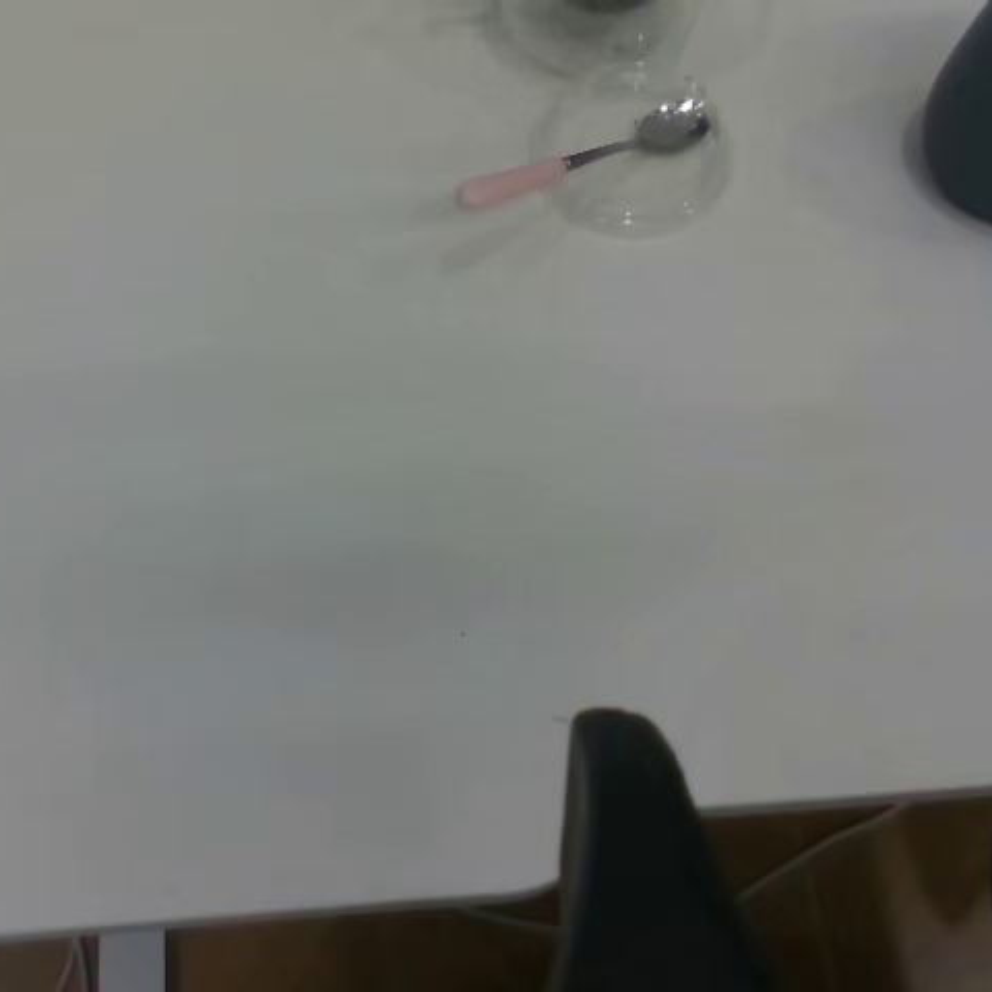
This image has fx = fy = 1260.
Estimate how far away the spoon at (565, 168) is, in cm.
60.1
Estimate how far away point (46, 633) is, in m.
0.482
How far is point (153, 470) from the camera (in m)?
0.513
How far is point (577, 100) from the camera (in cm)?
59.5
